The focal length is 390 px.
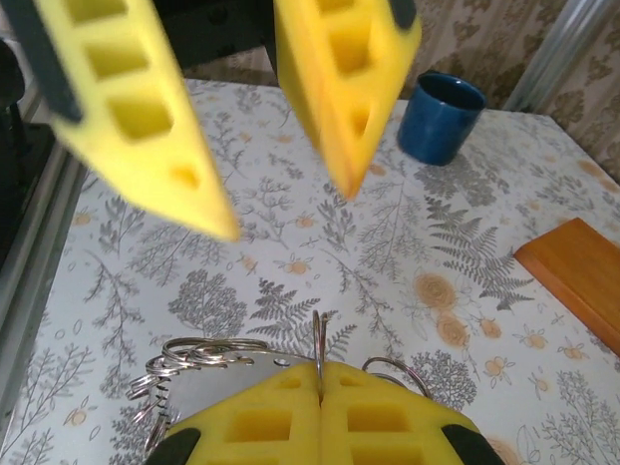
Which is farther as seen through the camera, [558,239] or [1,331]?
[558,239]

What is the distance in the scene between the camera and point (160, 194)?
0.08 meters

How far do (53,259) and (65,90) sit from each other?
29.3 centimetres

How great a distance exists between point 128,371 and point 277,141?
30.6 centimetres

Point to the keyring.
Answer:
(319, 339)

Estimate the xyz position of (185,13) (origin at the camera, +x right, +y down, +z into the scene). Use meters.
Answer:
(-0.038, -0.066, 0.118)

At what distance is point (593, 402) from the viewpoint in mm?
314

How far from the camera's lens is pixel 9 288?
28.9 cm

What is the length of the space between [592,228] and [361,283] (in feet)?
1.01

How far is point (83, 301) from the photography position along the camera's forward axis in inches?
11.45

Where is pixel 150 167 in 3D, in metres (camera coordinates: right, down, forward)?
(-0.031, -0.013, 0.076)

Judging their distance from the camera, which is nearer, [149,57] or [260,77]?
[149,57]

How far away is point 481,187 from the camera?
0.49 m

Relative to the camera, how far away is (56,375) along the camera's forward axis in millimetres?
253

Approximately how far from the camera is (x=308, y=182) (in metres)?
0.43

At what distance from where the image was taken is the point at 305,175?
1.447 ft

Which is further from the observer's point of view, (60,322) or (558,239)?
(558,239)

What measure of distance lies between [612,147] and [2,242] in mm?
781
